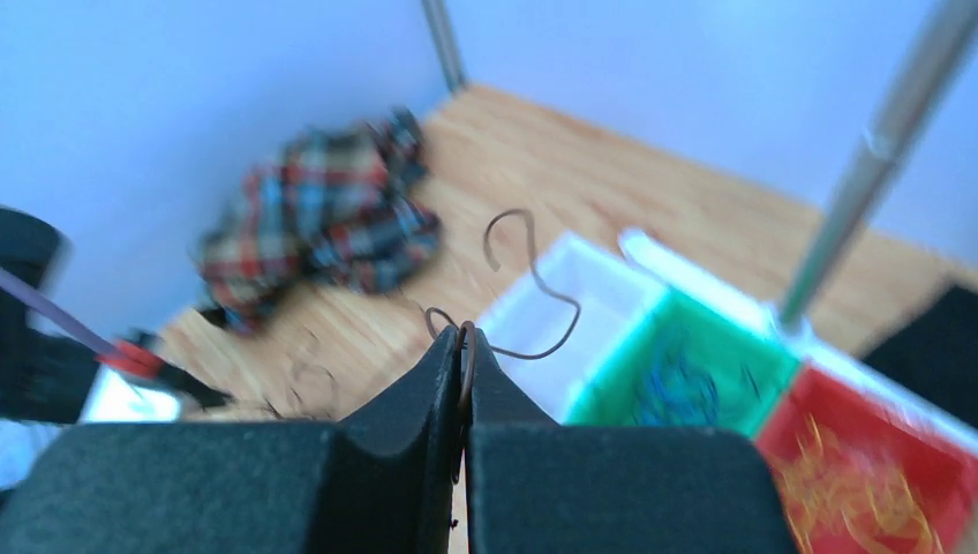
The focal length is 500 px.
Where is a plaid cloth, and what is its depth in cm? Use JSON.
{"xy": [324, 222], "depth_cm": 60.2}
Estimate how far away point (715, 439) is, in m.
0.034
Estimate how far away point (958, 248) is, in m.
0.488
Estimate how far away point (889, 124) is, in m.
0.270
